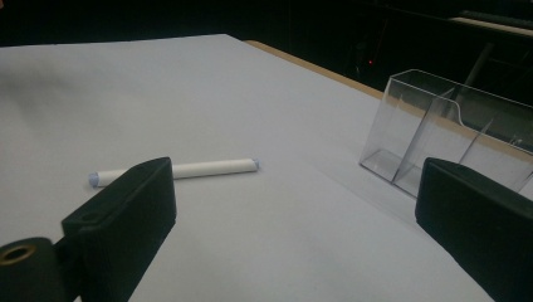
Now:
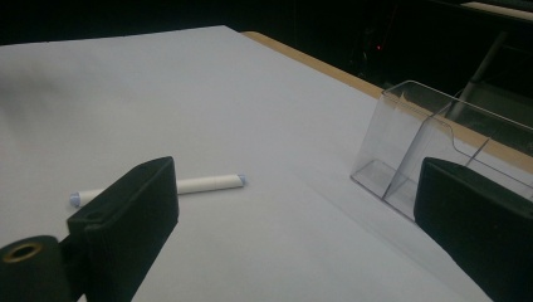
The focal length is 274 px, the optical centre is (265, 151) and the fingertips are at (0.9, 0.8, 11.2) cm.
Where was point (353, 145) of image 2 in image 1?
[359, 137]
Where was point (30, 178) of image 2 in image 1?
[47, 161]
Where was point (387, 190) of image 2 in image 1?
[396, 175]
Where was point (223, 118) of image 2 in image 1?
[232, 112]
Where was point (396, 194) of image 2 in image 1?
[404, 178]
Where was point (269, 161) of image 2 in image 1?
[280, 149]
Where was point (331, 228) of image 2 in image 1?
[345, 207]
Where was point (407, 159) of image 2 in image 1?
[412, 149]
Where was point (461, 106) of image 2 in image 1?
[463, 95]
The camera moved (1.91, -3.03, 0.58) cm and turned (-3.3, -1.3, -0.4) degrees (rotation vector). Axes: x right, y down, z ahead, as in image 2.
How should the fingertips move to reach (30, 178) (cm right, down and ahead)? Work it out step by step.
In image 1: (47, 161)
Lens distortion: small
Corrected for the turn = (47, 161) rotated by (3.3, 1.3, 0.4) degrees = (57, 144)
Parallax in y = 144 − 178 = -34 px
Pixels from centre = 144 − 151 = -7 px
Depth = (focal length × move down − pixels from centre × move ahead) ÷ parallax = (274 × (-3.03) − (-7) × 0.58) ÷ (-34) = (-830.22 − (-4.06)) ÷ (-34) = -826.16 ÷ (-34) = 24.3 cm
Right of the camera ≈ -21.1 cm
Down from the camera ≈ 2.3 cm
Offset = (right, down, depth) − fingertips = (-21.1, 2.3, 24.3) − (0.9, 0.8, 11.2) = (-22.0, 1.5, 13.1) cm
If I closed now, would that point be between the fingertips? no
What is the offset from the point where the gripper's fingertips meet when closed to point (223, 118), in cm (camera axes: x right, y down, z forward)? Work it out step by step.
In image 1: (232, 112)
Lens distortion: small
Corrected for the turn = (232, 112) rotated by (3.3, 1.3, 0.4) degrees = (238, 96)
Parallax in y = 96 − 118 = -22 px
Pixels from centre = 96 − 151 = -55 px
Depth = (focal length × move down − pixels from centre × move ahead) ÷ parallax = (274 × (-3.03) − (-55) × 0.58) ÷ (-22) = (-830.22 − (-31.9)) ÷ (-22) = -798.32 ÷ (-22) = 36.3 cm
Right of the camera = (x − centre x) × depth ÷ focal length = (223 − 265) × 36.3 ÷ 274 = -5.6 cm
Down from the camera = (y − centre y) × depth ÷ focal length = (118 − 151) × 36.3 ÷ 274 = -4.4 cm
Offset = (right, down, depth) − fingertips = (-5.6, -4.4, 36.3) − (0.9, 0.8, 11.2) = (-6.5, -5.2, 25.1) cm
If I closed now, would that point be between the fingertips? no
